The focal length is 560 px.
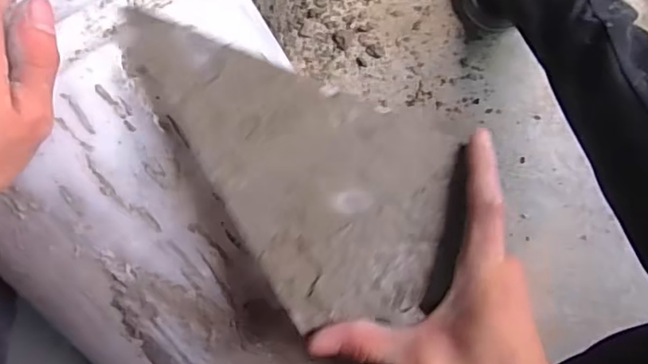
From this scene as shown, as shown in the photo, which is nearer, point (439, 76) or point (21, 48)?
point (21, 48)

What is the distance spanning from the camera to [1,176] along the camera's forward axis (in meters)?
0.265

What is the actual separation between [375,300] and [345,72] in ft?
1.263

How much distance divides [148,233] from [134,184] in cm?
3.0

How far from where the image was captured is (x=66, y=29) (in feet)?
0.908

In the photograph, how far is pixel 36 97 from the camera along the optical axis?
0.263m

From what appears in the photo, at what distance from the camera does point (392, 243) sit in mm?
294

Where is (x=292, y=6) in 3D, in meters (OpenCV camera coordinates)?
(-0.035, -0.197, 0.627)

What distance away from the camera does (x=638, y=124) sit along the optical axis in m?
0.436

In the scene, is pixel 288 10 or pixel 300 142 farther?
pixel 288 10

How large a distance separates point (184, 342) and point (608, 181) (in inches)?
14.12

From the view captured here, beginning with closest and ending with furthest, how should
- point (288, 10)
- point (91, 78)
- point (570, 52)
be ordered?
point (91, 78)
point (570, 52)
point (288, 10)

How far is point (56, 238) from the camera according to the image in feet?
1.044

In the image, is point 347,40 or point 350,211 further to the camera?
point 347,40

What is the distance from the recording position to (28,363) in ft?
1.920

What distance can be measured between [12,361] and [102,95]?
1.385 feet

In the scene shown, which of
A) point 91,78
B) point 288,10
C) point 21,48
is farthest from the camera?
point 288,10

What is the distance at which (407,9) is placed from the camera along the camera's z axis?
63.5cm

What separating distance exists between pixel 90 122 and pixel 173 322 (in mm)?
129

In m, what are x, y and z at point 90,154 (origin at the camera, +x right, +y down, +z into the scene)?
(-0.128, -0.015, 0.303)

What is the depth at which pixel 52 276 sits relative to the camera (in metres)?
0.335

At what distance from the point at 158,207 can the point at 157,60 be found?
8.3cm

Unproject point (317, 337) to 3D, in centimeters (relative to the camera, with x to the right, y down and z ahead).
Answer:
(-0.3, 7.9, 28.4)
